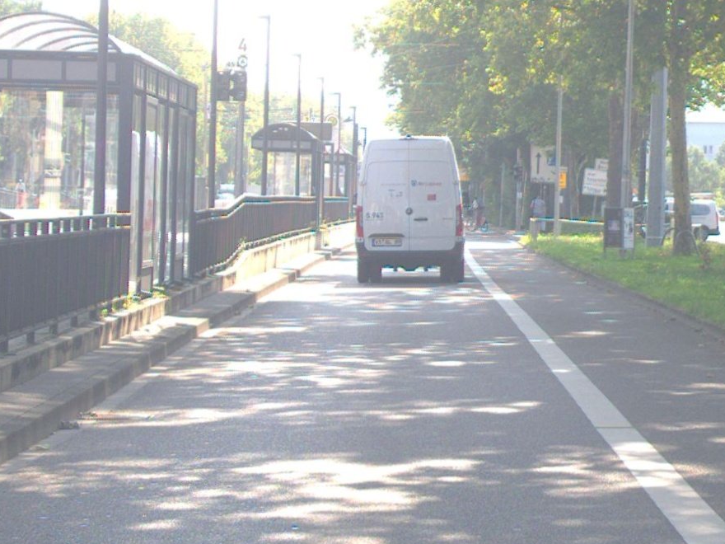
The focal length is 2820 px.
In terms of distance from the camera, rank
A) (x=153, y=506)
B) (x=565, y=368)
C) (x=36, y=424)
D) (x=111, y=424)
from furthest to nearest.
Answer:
(x=565, y=368)
(x=111, y=424)
(x=36, y=424)
(x=153, y=506)

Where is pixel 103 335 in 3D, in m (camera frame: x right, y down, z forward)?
(-2.17, 0.52, 23.74)

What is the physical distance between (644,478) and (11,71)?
50.7 ft

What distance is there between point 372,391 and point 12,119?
8953 millimetres

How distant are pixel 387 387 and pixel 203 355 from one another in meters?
4.47

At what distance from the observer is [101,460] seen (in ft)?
51.7

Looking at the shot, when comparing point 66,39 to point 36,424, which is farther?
point 66,39

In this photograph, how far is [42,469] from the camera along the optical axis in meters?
15.3

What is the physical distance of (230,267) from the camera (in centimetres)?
3972

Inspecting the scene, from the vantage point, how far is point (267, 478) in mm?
14785

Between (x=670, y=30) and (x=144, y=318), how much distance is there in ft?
126

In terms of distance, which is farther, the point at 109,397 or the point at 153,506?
the point at 109,397

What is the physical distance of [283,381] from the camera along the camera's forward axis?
73.1 feet

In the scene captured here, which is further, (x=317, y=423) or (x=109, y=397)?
(x=109, y=397)

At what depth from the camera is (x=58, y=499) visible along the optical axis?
1377 centimetres

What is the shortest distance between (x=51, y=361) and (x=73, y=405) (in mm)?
2375

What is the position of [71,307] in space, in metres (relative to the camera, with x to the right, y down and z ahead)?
(-2.30, 0.28, 22.44)

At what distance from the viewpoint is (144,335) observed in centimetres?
2607

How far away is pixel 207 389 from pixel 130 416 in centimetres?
233

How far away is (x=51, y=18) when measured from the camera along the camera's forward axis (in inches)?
1197

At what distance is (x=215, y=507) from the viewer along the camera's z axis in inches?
527

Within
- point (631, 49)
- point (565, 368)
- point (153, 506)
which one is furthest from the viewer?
point (631, 49)

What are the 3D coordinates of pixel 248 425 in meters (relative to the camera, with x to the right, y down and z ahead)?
(-0.74, 0.98, 18.24)
